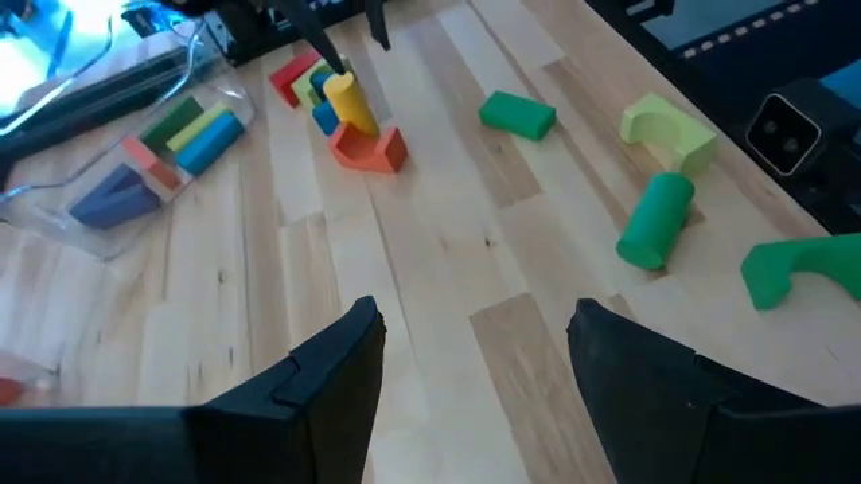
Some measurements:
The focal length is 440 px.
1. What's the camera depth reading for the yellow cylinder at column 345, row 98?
15.0 inches.
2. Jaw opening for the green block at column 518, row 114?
1.4 inches.
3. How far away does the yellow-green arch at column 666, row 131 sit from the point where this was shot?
12.5 inches.
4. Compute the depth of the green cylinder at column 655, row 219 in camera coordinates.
10.8 inches.
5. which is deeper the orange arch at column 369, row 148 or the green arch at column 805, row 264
The orange arch.
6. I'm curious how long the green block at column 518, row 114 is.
2.5 inches.
